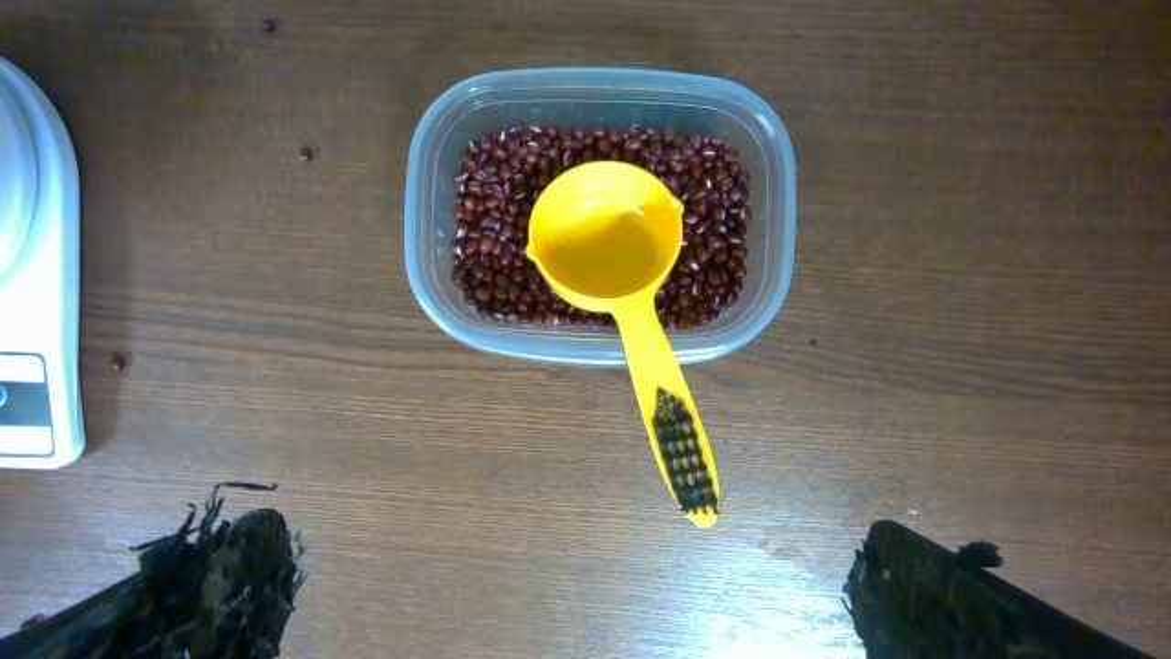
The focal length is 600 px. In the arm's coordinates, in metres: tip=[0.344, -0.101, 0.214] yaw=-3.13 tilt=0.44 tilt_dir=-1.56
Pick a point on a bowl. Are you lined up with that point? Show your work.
Bowl: at (562, 97)
Spot straight below the gripper: (581, 401)
Gap right in the image ≈ -0.009 m
Gap up in the image ≈ 0.135 m
Image right, in the arm's axes = (cos(yaw), sin(yaw)) = (cos(-3.13), sin(-3.13)) = (-1.000, -0.012)
Image up, in the arm's axes = (-sin(yaw), cos(yaw)) = (0.012, -1.000)
Move = gap right · image right + gap up · image up = -0.009 · (-1.000, -0.012) + 0.135 · (0.012, -1.000) = (0.011, -0.135) m
Target = tip + move = (0.344, -0.101) + (0.011, -0.135) = (0.355, -0.236) m
Distance to move = √(0.011² + (-0.135)²) = 0.135 m
Lined up (within 0.02 m)? 0.135 ≥ 0.02, so no
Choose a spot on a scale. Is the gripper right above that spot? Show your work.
Scale: at (42, 429)
Spot straight below the gripper: (581, 401)
Gap right in the image ≈ -0.280 m
Gap up in the image ≈ -0.017 m
Image right, in the arm's axes = (cos(yaw), sin(yaw)) = (cos(-3.13), sin(-3.13)) = (-1.000, -0.012)
Image up, in the arm's axes = (-sin(yaw), cos(yaw)) = (0.012, -1.000)
Move = gap right · image right + gap up · image up = -0.280 · (-1.000, -0.012) + (-0.017) · (0.012, -1.000) = (0.280, 0.020) m
Target = tip + move = (0.344, -0.101) + (0.280, 0.020) = (0.624, -0.081) m
Distance to move = √(0.280² + 0.020²) = 0.281 m
Lined up (within 0.02 m)? 0.281 ≥ 0.02, so no
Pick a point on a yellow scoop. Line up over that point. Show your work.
Yellow scoop: at (608, 213)
Spot straight below the gripper: (581, 401)
Gap right in the image ≈ 0.011 m
Gap up in the image ≈ 0.088 m
Image right, in the arm's axes = (cos(yaw), sin(yaw)) = (cos(-3.13), sin(-3.13)) = (-1.000, -0.012)
Image up, in the arm's axes = (-sin(yaw), cos(yaw)) = (0.012, -1.000)
Move = gap right · image right + gap up · image up = 0.011 · (-1.000, -0.012) + 0.088 · (0.012, -1.000) = (-0.010, -0.088) m
Target = tip + move = (0.344, -0.101) + (-0.010, -0.088) = (0.334, -0.189) m
Distance to move = √((-0.010)² + (-0.088)²) = 0.089 m
Already lined up (within 0.02 m)? 0.089 ≥ 0.02, so no
